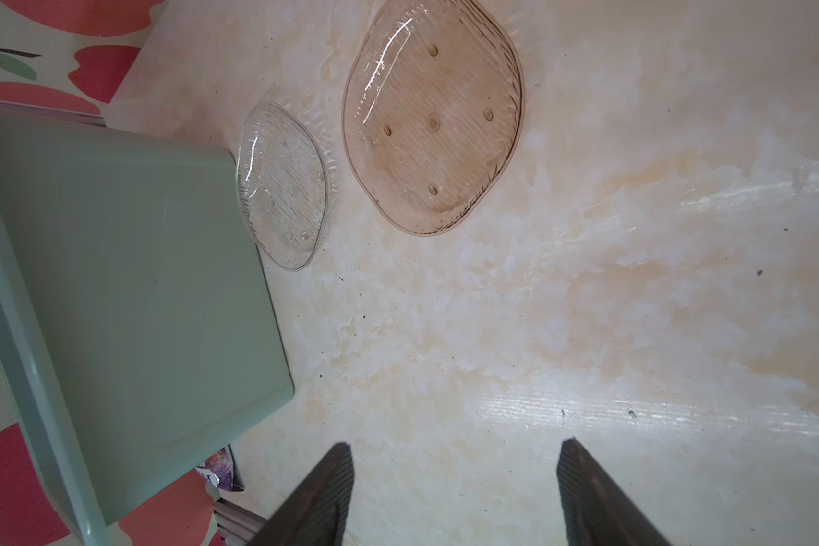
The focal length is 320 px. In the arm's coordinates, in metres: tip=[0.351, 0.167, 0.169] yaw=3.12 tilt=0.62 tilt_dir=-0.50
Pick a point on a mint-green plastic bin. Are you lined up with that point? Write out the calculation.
Mint-green plastic bin: pixel (134, 322)
Where the gripper would land, going straight down: (568, 314)
Error right in the image ~ -0.344 m
Error up in the image ~ -0.028 m
Image right, in the arm's axes = (cos(yaw), sin(yaw)) = (cos(3.12), sin(3.12)) = (-1.000, 0.022)
Image up, in the arm's axes = (-sin(yaw), cos(yaw)) = (-0.022, -1.000)
Move = error right * image right + error up * image up = -0.344 * (-1.000, 0.022) + (-0.028) * (-0.022, -1.000) = (0.345, 0.020) m
Goal = tip + move = (0.351, 0.167) + (0.345, 0.020) = (0.696, 0.187) m
Distance to move = sqrt(0.345**2 + 0.020**2) = 0.346 m
Lined up (within 0.02 m)? 0.346 >= 0.02, so no
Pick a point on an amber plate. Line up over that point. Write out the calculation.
Amber plate: pixel (435, 85)
Where the gripper would land, going straight down: (568, 314)
Error right in the image ~ -0.104 m
Error up in the image ~ 0.150 m
Image right, in the arm's axes = (cos(yaw), sin(yaw)) = (cos(3.12), sin(3.12)) = (-1.000, 0.022)
Image up, in the arm's axes = (-sin(yaw), cos(yaw)) = (-0.022, -1.000)
Move = error right * image right + error up * image up = -0.104 * (-1.000, 0.022) + 0.150 * (-0.022, -1.000) = (0.101, -0.152) m
Goal = tip + move = (0.351, 0.167) + (0.101, -0.152) = (0.452, 0.015) m
Distance to move = sqrt(0.101**2 + (-0.152)**2) = 0.182 m
Lined up already (within 0.02 m)? 0.182 >= 0.02, so no
